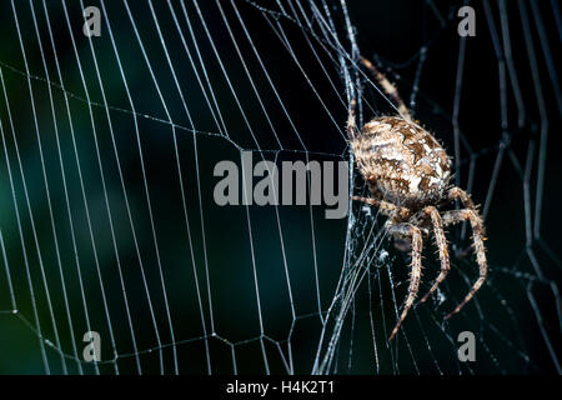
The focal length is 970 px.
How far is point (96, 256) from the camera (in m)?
0.145
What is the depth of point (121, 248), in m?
0.147
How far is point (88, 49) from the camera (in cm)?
14.4
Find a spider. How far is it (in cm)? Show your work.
Position in the image: (412, 188)
Opposite edges: (362, 58), (460, 308)
Span in pixels = sqrt((460 - 362)^2 + (308 - 58)^2) = 269 px
True span ≈ 3.2 cm
Distance = focal length * true span / span in pixels = 970 * 3.2 / 269 = 11.5 cm
